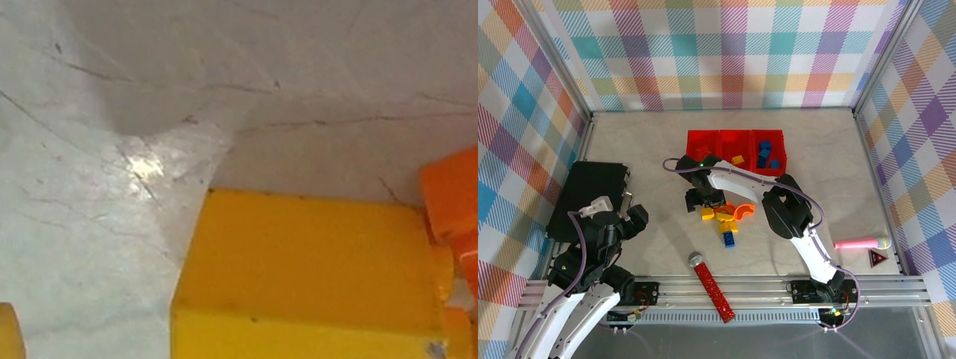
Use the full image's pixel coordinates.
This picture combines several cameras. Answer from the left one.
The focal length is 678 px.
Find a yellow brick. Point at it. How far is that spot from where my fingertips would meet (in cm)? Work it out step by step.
Where the fingertips would meet: pixel (284, 337), depth ~ 9.3 cm
Yellow brick: pixel (308, 358), depth ~ 9.4 cm
Ahead = object depth - fingertip depth = 9.4 - 9.3 = 0.1 cm
Right of the fingertips ~ 0.3 cm
Down from the fingertips ~ 0.3 cm
Straight-line distance = sqrt(ahead**2 + right**2 + down**2) = sqrt(0.1**2 + 0.3**2 + 0.3**2) = 0.4 cm
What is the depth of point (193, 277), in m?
0.100
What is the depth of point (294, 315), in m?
0.096
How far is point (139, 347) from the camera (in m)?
0.137
